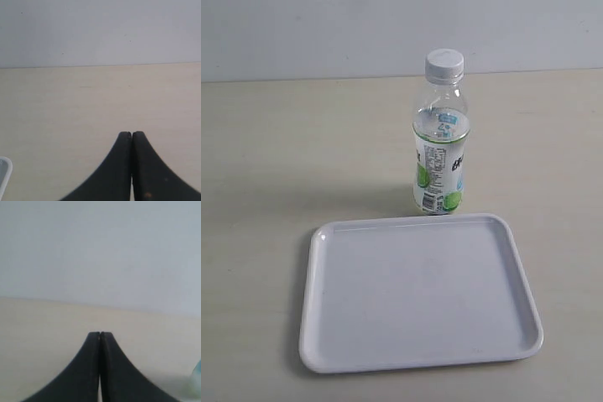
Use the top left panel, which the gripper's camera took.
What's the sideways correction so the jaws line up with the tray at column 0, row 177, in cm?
19.0 cm to the left, roughly.
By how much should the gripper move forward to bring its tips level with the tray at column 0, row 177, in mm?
The tray at column 0, row 177: 155 mm.
